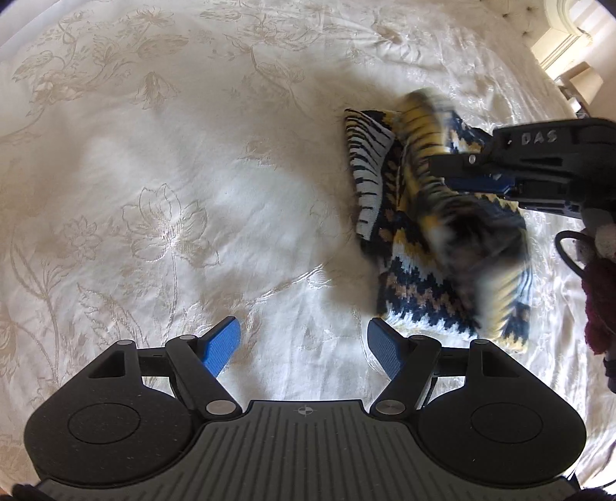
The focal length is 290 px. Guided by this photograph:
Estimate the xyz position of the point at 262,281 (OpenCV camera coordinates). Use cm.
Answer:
(-3.0, 1.7, 19.5)

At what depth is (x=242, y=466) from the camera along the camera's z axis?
0.043 meters

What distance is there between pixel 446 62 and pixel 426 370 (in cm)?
60.6

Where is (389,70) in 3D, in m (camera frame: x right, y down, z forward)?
(0.116, -0.259, 0.324)

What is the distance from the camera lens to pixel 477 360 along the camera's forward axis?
7.5cm

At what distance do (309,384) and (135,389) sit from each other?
137 millimetres

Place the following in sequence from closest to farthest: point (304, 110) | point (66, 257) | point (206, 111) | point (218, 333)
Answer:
point (218, 333) < point (66, 257) < point (206, 111) < point (304, 110)

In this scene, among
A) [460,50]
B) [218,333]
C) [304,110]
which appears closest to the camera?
[218,333]

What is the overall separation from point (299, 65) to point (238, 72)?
0.075m

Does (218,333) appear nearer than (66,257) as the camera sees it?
Yes

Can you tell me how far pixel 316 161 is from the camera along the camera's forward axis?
0.782 feet

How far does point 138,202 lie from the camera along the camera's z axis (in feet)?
0.565

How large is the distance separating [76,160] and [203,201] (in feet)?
0.363

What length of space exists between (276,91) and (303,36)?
0.477ft

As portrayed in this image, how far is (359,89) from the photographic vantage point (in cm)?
28.9

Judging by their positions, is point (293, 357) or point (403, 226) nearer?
point (293, 357)

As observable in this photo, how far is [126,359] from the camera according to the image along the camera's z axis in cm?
7.4

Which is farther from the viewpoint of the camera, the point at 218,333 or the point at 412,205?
the point at 412,205

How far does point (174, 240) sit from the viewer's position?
0.590 feet

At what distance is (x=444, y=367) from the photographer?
0.280 feet

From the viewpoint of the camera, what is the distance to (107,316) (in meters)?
0.139

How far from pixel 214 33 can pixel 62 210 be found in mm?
261

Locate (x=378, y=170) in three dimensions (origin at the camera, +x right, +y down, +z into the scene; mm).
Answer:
(66, -78, 243)
